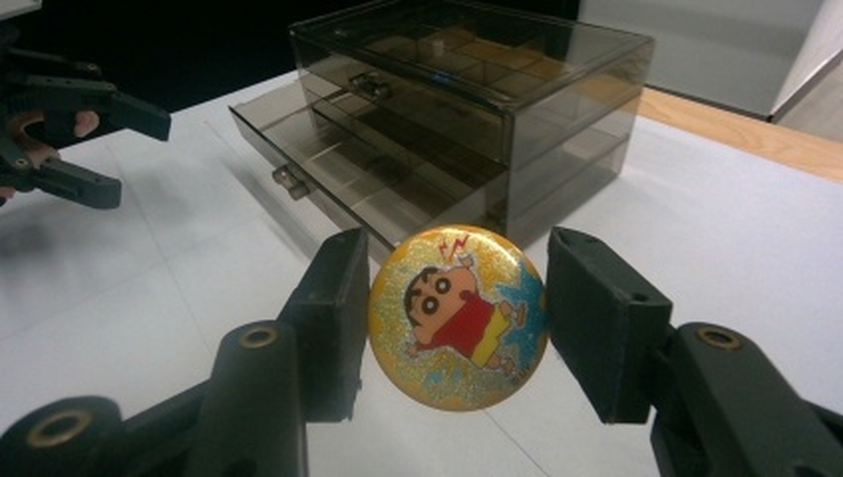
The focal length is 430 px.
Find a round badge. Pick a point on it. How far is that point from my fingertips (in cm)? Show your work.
Where the fingertips would meet: pixel (455, 263), depth ≈ 11.2 cm
Round badge: pixel (458, 334), depth ≈ 8.4 cm
Forward = object depth - fingertip depth = 8.4 - 11.2 = -2.8 cm
Right of the fingertips ≈ -0.2 cm
Down from the fingertips ≈ 1.2 cm
Distance = √(forward² + right² + down²) = √((-2.8)² + (-0.2)² + 1.2²) = 3.1 cm
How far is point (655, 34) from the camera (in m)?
1.411
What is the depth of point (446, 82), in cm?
23.1
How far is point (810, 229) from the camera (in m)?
0.267
